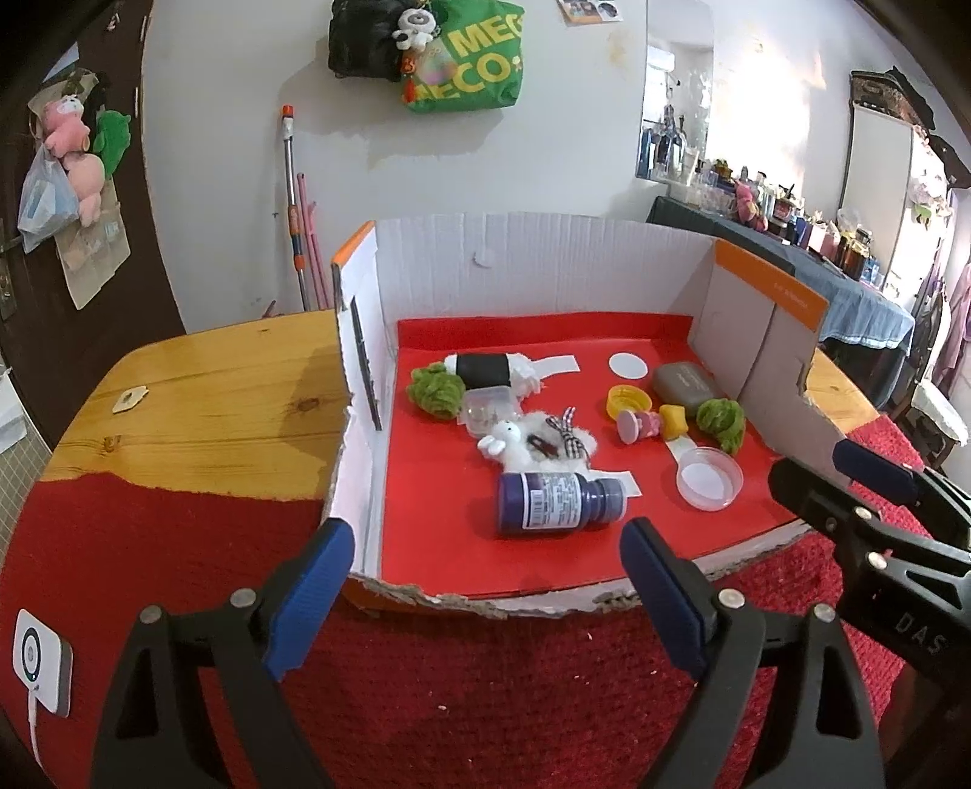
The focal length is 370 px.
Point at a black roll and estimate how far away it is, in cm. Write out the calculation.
Position in the image: (482, 367)
Edges: (455, 372), (509, 368)
Size in pixels = √((509 − 455)² + (372 − 368)²) = 54 px
Physical size ≈ 3.3 cm
Distance = focal length × physical size / size in pixels = 370 × 3.3 / 54 = 22.6 cm
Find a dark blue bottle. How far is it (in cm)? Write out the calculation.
Position in the image: (559, 504)
Edges: (562, 472), (563, 533)
Size in pixels = √((563 − 562)² + (533 − 472)²) = 61 px
Physical size ≈ 2.6 cm
Distance = focal length × physical size / size in pixels = 370 × 2.6 / 61 = 15.8 cm
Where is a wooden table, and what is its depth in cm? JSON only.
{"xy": [212, 388], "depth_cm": 26.2}
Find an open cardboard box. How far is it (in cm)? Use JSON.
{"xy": [534, 267], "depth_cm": 25.1}
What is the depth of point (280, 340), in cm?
31.8
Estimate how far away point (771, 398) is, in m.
0.210
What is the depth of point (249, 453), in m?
0.208
